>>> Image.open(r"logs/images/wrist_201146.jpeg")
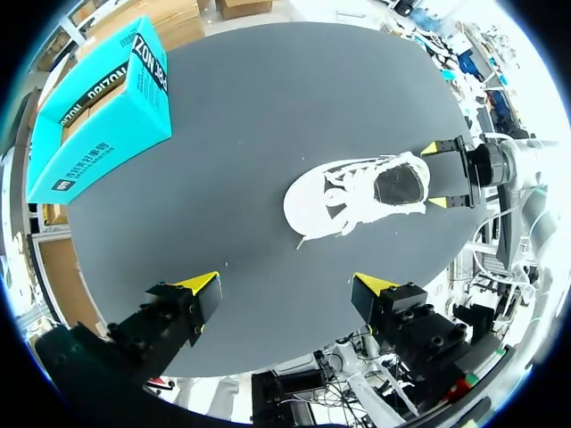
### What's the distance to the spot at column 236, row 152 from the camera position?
about 267 mm

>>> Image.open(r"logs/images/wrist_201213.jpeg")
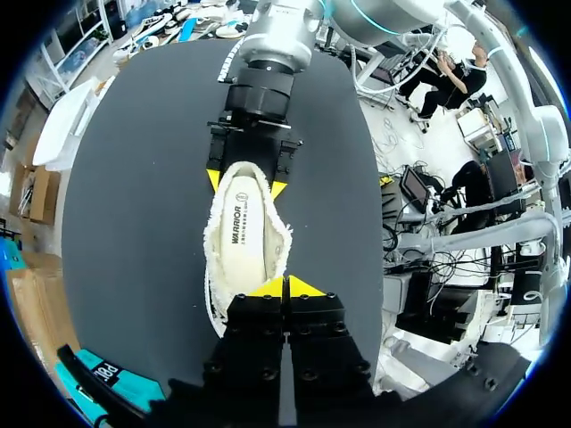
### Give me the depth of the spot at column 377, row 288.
about 307 mm

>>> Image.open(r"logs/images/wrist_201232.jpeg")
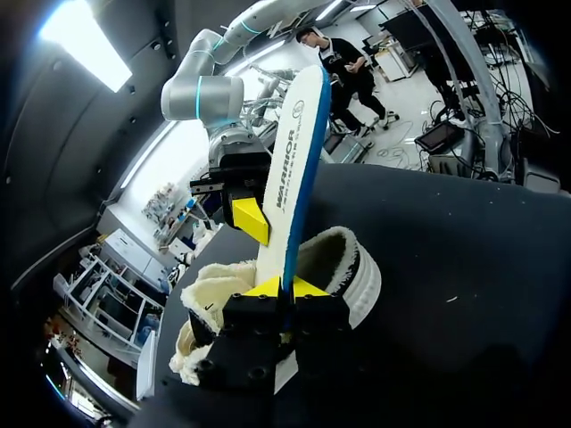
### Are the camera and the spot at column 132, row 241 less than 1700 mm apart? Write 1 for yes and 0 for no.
0

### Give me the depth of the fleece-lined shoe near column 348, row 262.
about 124 mm

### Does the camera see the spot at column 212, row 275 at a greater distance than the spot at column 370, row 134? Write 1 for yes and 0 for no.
0

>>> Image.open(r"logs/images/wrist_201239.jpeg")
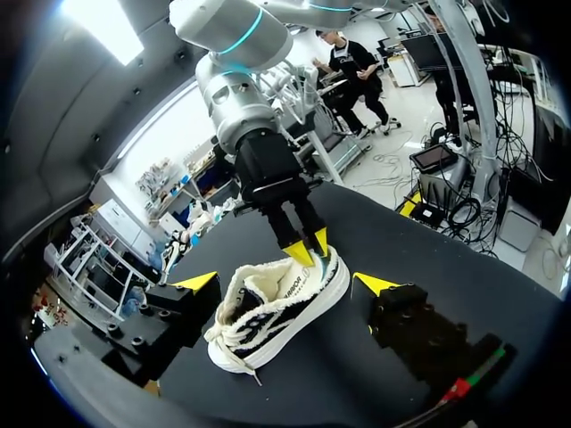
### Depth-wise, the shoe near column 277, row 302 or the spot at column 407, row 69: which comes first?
the shoe near column 277, row 302

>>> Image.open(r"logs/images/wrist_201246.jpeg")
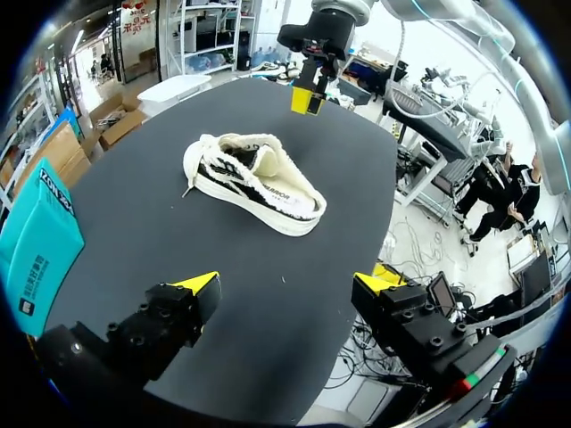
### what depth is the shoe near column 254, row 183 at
about 229 mm

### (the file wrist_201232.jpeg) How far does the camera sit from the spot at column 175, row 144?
about 3715 mm

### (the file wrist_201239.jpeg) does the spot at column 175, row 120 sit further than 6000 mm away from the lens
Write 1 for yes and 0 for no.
0

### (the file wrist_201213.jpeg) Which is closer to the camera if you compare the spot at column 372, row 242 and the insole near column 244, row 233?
the insole near column 244, row 233

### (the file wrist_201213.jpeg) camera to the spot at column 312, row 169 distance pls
about 321 mm

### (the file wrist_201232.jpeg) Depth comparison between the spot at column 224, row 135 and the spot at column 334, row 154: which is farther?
the spot at column 334, row 154

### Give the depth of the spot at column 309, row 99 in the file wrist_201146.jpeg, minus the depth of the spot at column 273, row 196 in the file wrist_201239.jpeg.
57 mm

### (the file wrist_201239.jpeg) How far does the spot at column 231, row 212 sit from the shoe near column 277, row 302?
about 548 mm

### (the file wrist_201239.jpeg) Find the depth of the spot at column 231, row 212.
about 689 mm

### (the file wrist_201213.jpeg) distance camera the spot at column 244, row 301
about 78 mm

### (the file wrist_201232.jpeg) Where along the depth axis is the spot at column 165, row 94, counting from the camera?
about 245 mm

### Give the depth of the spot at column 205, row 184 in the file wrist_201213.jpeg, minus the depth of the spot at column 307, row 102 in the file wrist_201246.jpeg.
48 mm

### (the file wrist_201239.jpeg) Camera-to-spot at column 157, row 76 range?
about 2678 mm

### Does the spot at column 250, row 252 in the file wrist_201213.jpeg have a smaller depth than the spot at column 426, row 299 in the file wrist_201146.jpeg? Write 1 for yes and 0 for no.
0

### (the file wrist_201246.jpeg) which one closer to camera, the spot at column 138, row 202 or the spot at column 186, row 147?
the spot at column 138, row 202

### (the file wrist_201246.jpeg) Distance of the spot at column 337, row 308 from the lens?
about 231 mm

